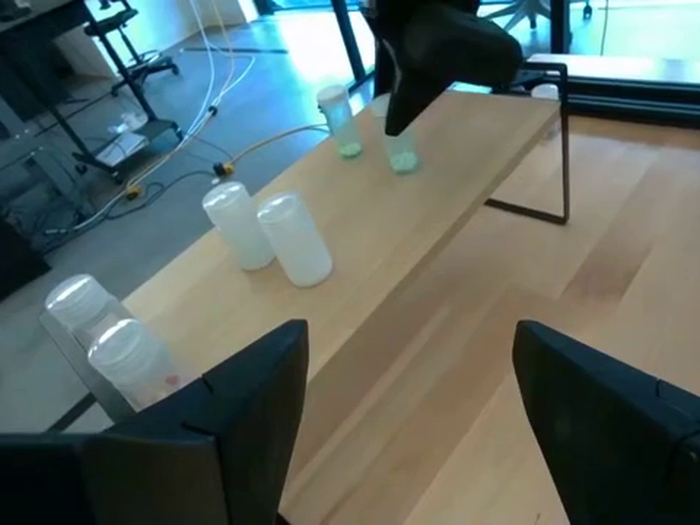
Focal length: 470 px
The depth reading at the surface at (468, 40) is 0.25 meters.
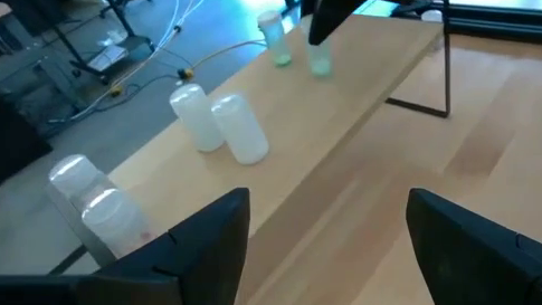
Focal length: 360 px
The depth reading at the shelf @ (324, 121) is 0.34 meters.
